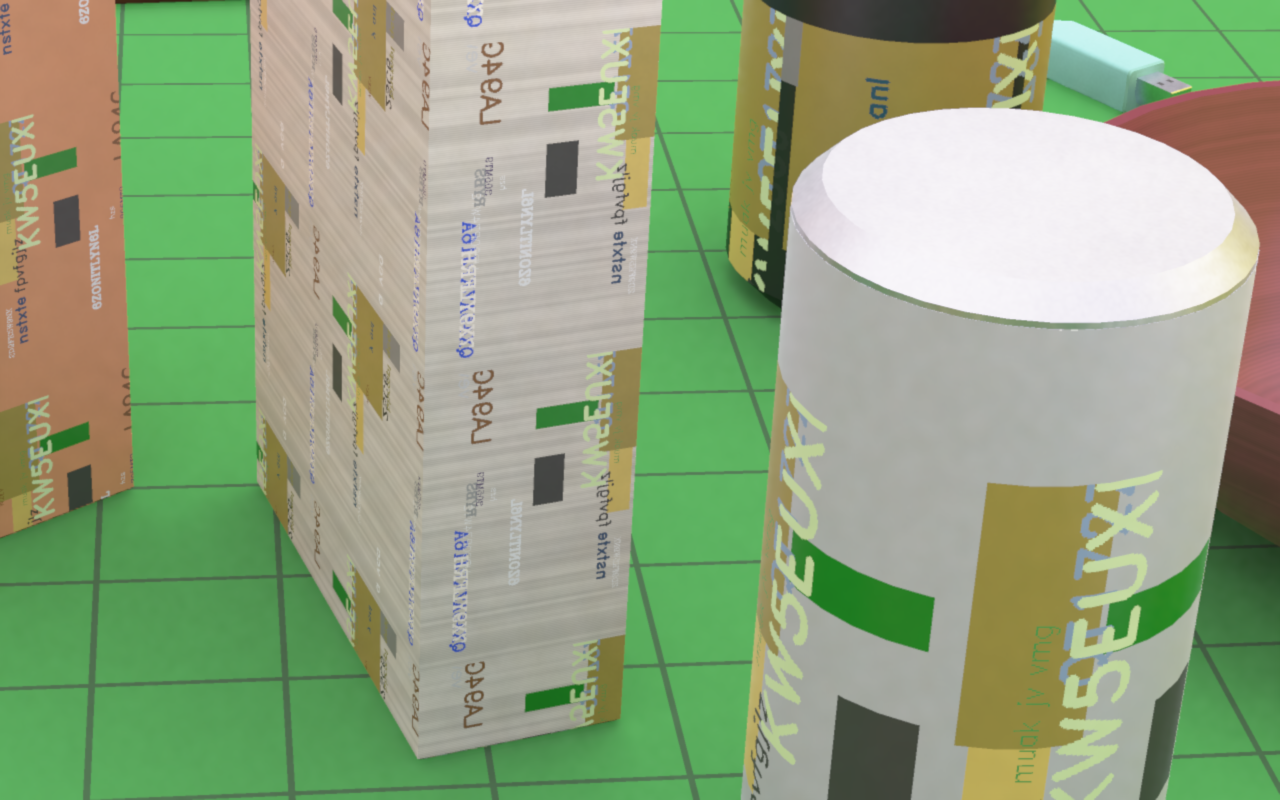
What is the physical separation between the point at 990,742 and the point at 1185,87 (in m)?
0.363

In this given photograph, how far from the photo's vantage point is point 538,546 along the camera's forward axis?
0.476 metres

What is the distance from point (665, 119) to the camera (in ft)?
2.399

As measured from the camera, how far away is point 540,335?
1.499 feet

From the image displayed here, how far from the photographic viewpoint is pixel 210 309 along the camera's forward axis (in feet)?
2.060

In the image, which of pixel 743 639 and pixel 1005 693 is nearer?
pixel 1005 693

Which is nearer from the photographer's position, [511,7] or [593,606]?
[511,7]

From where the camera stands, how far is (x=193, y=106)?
28.47 inches

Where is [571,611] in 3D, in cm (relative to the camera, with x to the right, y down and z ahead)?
(-1.1, 3.5, 48.5)

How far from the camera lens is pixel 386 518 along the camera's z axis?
0.484 metres

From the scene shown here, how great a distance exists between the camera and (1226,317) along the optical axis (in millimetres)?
395

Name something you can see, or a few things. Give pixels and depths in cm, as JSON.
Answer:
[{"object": "plug", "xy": [1108, 69], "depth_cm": 74.9}]

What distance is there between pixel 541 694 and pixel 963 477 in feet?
0.395

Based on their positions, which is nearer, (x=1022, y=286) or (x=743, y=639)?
(x=1022, y=286)

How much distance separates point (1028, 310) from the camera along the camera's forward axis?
38.2cm

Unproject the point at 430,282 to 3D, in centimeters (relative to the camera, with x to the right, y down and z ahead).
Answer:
(-3.2, -1.8, 44.4)

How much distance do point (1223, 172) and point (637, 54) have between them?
0.223 metres

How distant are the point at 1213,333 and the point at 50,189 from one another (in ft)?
0.732
